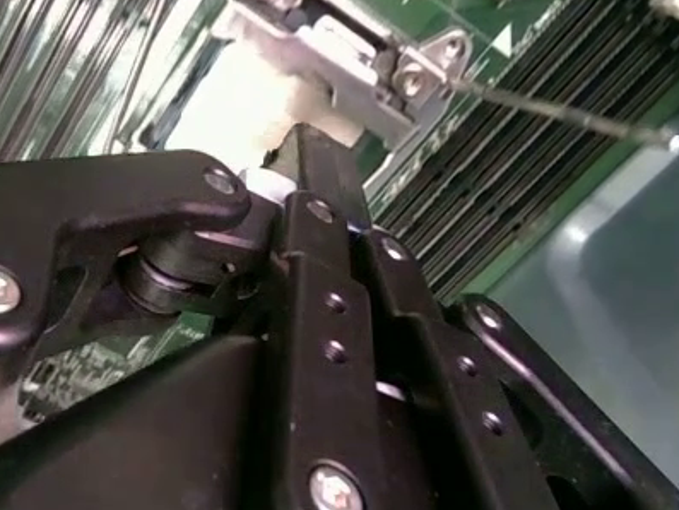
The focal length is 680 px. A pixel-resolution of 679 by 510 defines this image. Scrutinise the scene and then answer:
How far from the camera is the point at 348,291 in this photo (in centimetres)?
10.2

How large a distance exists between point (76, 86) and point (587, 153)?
143 mm

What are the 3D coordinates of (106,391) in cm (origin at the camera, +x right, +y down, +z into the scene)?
(-2.6, 1.5, 7.4)

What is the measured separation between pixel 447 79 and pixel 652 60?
5.3 cm

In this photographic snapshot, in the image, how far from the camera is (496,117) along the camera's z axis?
18.9cm

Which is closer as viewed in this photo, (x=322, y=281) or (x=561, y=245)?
(x=322, y=281)

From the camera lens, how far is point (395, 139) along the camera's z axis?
0.607ft

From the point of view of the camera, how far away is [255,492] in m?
0.068

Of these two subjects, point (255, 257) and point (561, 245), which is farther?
point (561, 245)

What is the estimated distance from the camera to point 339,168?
0.153m

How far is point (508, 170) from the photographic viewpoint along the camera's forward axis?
0.658 ft

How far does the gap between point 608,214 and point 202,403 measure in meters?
0.161

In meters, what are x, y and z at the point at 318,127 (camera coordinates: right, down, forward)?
(-0.006, -0.034, 0.181)

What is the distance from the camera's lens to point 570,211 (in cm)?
21.1

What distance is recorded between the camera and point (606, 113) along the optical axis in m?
0.192

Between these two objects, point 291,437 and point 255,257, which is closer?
point 291,437

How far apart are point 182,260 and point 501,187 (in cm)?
11.8

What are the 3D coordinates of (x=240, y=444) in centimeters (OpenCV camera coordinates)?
(-1.1, 2.1, 7.6)

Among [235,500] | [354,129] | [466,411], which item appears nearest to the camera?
[235,500]

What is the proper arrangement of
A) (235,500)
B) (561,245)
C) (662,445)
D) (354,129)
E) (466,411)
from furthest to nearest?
1. (561,245)
2. (354,129)
3. (662,445)
4. (466,411)
5. (235,500)

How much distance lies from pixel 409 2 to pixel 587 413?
4.24 inches

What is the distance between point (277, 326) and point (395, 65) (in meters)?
0.106

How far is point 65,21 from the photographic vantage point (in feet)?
0.532
